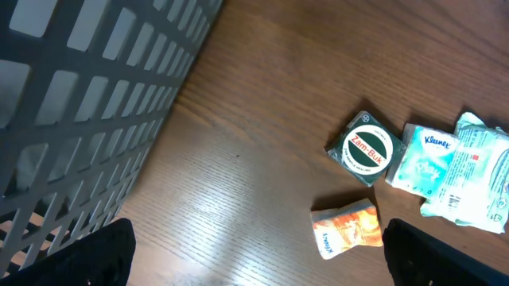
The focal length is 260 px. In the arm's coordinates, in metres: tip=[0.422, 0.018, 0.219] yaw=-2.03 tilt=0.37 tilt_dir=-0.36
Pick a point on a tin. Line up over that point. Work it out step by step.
Tin: at (366, 149)
Spot straight below the gripper: (262, 154)
Offset right in the image ≈ 0.115 m
Offset up in the image ≈ 0.011 m
Image right, in the arm's axes = (cos(yaw), sin(yaw)) = (cos(-2.03), sin(-2.03)) = (-0.443, -0.896)
Image up, in the arm's axes = (-sin(yaw), cos(yaw)) = (0.896, -0.443)
Move = offset right · image right + offset up · image up = 0.115 · (-0.443, -0.896) + 0.011 · (0.896, -0.443) = (-0.041, -0.108) m
Target = tip + move = (0.422, 0.018) + (-0.041, -0.108) = (0.381, -0.090) m
Distance to move = √((-0.041)² + (-0.108)²) = 0.116 m
Lined up before the move (within 0.02 m)? 0.116 ≥ 0.02, so no
